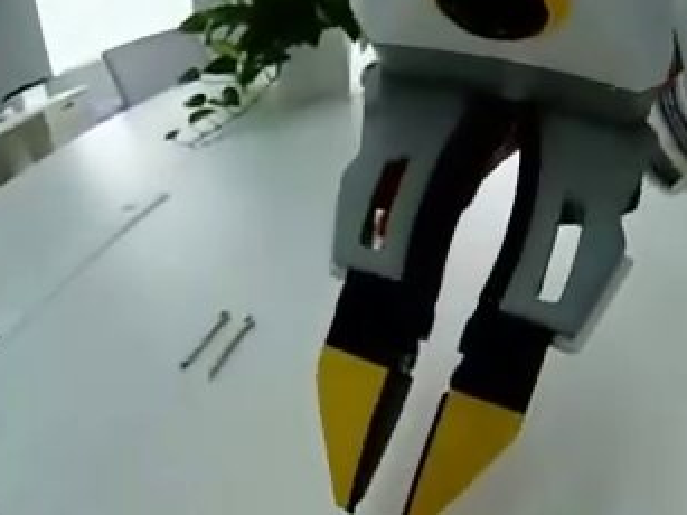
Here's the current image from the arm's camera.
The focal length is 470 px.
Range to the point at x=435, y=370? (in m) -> 0.248
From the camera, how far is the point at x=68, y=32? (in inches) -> 125.9
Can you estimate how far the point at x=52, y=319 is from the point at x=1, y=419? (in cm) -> 10.9
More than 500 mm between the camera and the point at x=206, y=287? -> No.
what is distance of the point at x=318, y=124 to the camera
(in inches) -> 27.0
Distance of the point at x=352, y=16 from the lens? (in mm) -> 705
